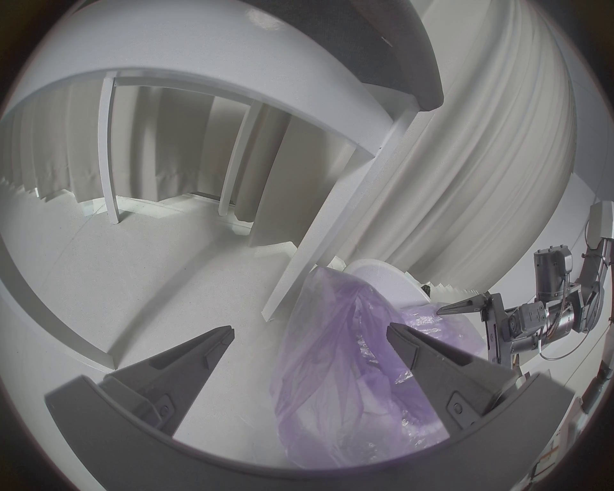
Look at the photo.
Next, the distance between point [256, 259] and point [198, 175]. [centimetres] Estimated: 33.7 cm.
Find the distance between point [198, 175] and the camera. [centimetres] 45.2 cm from the camera.
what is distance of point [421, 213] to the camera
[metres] It's 0.413 m away.
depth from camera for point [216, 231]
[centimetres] I'd estimate 45.9 cm.
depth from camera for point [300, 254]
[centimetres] Looks like 22.5 cm.
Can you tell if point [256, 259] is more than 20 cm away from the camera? Yep.
